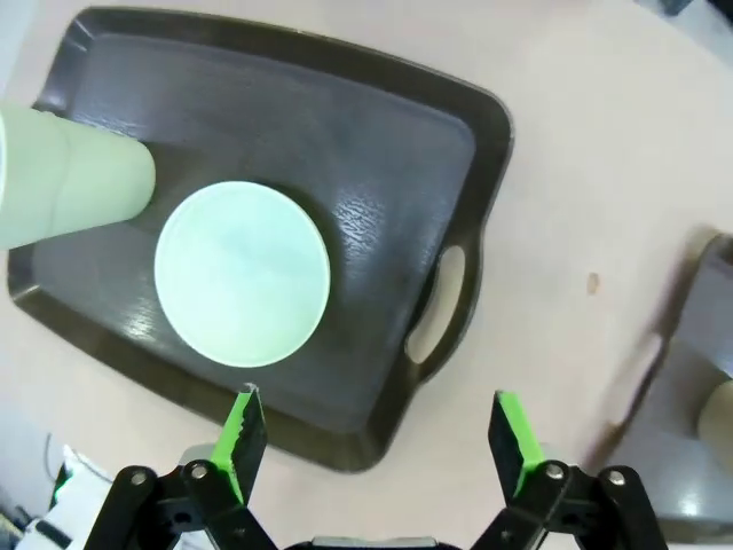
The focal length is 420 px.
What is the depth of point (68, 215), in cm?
19.3
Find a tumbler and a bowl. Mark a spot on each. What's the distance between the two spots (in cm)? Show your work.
Tumbler: pixel (69, 190), depth ≈ 18.2 cm
Bowl: pixel (243, 273), depth ≈ 24.5 cm
Offset in the image plane ≈ 9.9 cm
Depth offset = 24.5 − 18.2 = 6.3 cm
Straight-line distance = √(offset in the image plane² + depth offset²) = √(9.9² + 6.3²) = 11.7 cm
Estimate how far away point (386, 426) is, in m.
0.290
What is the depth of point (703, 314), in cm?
26.7
